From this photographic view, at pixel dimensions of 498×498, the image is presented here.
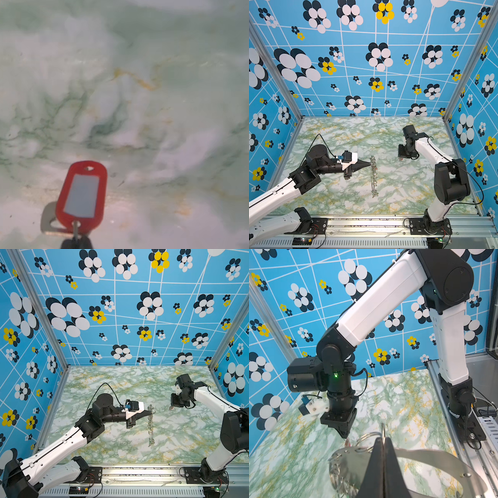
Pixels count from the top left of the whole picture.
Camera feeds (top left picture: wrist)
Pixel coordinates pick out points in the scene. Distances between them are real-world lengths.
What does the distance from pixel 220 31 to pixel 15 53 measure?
0.118 meters

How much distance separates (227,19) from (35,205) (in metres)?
0.161

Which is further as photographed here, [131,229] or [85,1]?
[131,229]

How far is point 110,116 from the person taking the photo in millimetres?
161

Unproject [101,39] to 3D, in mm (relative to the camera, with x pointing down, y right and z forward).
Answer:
(-47, -14, 148)

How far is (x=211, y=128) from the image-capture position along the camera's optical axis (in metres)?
0.163

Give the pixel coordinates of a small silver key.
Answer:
(48, 220)

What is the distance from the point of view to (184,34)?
5.82 inches

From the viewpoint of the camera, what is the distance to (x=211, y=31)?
0.484 feet

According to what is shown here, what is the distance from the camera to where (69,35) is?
0.147 metres

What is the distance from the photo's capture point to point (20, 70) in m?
0.152

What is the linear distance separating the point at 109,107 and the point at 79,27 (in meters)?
0.048

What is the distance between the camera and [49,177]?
17.3 centimetres

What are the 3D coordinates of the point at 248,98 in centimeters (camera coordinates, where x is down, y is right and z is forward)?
(-1.4, 6.5, 15.8)

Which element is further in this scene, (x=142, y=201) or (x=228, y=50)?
(x=142, y=201)

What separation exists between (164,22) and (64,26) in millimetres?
56

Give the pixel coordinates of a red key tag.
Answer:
(82, 195)

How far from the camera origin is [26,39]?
0.147 m
